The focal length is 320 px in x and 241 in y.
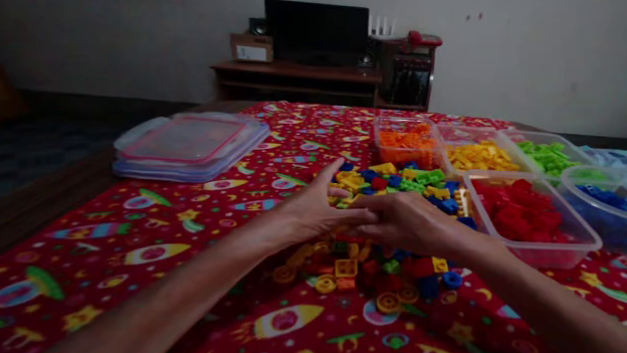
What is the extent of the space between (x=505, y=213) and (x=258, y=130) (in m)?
0.458

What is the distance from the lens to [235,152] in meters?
0.549

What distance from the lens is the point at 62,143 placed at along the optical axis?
2170mm

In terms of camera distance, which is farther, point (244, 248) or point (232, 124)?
point (232, 124)

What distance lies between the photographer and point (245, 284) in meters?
0.343

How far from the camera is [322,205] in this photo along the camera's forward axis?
12.17 inches

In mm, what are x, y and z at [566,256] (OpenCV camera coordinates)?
(281, 123, 307)

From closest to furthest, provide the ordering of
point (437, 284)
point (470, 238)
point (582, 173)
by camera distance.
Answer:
point (470, 238) < point (437, 284) < point (582, 173)

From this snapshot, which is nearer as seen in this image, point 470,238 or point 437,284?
point 470,238

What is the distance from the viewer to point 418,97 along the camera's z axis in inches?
59.12

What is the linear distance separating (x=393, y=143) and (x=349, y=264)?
0.267m

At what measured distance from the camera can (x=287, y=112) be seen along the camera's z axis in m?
0.797

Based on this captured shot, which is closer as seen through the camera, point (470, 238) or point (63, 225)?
point (470, 238)

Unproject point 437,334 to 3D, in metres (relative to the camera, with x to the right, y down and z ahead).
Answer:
(0.107, 0.181, 0.271)

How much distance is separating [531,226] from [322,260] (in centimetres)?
24.9

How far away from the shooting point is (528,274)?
0.693ft

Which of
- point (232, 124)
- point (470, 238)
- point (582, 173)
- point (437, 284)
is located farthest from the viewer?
point (232, 124)

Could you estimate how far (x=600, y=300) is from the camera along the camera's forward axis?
27.5 centimetres

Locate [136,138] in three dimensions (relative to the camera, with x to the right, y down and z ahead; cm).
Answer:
(-25.8, -8.1, 56.5)

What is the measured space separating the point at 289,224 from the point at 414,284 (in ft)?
0.491

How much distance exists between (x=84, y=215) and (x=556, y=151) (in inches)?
29.82

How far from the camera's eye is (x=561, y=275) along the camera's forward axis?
30.5 centimetres

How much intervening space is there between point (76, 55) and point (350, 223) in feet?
7.473
